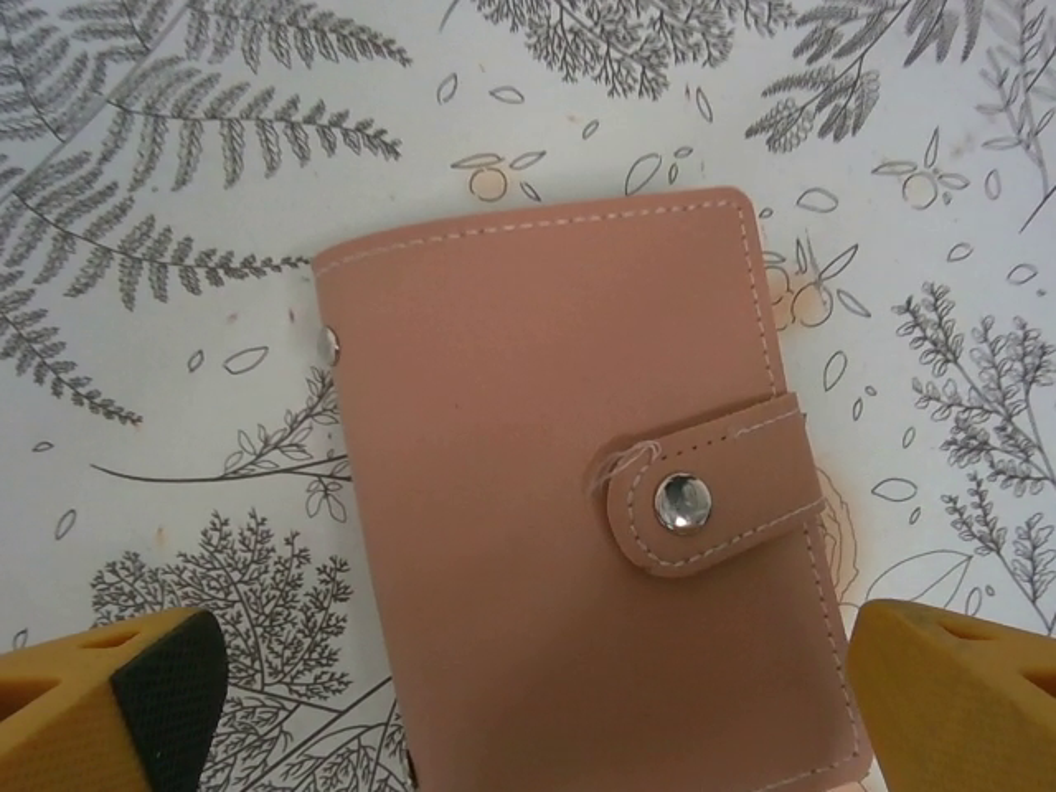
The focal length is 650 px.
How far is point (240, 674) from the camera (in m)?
0.118
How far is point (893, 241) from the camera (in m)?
0.139
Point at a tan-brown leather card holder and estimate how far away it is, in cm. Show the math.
Position in the image: (548, 367)
Opposite edges: (368, 556), (812, 471)
Size in the image = √((812 - 368)² + (556 - 471)²) = 452 px
Real size ≈ 7.8 cm
Depth = focal length · real size / size in the image = 650 · 7.8 / 452 = 11.2 cm
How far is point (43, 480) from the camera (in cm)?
11.8
